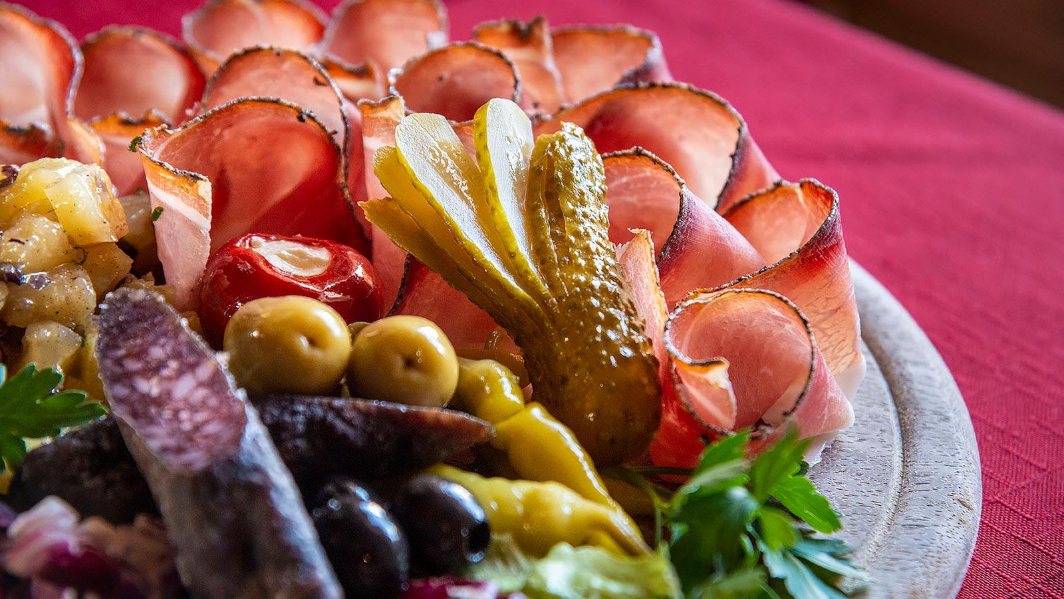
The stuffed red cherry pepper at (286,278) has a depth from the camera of 0.229 meters.
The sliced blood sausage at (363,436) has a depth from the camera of 0.195 meters.
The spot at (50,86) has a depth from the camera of 0.300 meters.
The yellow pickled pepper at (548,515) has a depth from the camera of 0.194 meters.
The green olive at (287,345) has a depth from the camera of 0.200 meters.
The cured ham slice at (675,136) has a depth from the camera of 0.288 meters.
